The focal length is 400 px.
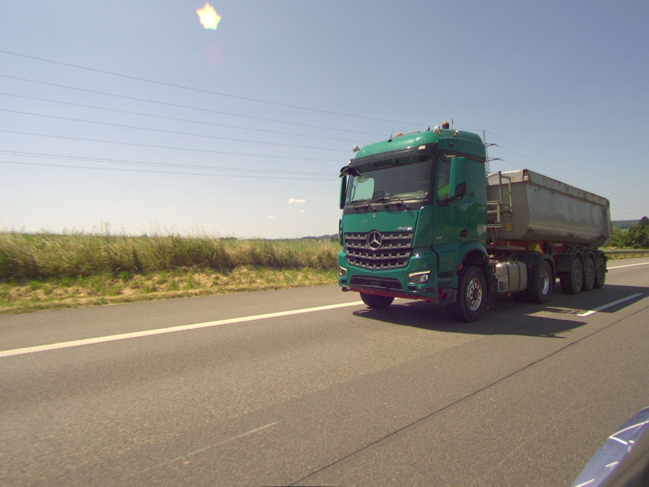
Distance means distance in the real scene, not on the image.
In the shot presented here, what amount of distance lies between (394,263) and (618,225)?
461 inches

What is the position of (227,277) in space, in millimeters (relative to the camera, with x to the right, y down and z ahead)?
(-3492, 1166, 14255)

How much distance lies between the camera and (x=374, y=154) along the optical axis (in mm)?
8516

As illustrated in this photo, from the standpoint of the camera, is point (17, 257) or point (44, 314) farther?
point (17, 257)

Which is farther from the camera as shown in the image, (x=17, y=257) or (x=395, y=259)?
(x=17, y=257)

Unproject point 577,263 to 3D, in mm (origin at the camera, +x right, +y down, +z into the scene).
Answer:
(7247, 570, 12095)

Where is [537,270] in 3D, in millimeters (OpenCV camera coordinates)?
(5153, 632, 10143)

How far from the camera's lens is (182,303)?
9466 millimetres

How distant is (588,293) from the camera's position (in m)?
12.5

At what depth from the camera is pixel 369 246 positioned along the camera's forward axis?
813 cm

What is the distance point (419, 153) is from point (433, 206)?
1.09 meters

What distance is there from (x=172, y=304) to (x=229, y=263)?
5901mm

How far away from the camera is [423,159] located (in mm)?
7780

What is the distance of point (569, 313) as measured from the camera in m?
8.73

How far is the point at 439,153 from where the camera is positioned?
7.33 metres

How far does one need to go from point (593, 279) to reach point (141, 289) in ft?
45.8

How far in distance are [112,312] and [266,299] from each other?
143 inches

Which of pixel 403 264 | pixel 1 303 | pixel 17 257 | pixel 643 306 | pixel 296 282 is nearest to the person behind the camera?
pixel 403 264

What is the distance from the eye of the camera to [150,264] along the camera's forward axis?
1318 cm

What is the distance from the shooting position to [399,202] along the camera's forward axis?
25.0ft

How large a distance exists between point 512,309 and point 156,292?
379 inches

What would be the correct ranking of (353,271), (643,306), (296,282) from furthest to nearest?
(296,282)
(643,306)
(353,271)

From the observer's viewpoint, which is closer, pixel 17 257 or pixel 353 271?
pixel 353 271
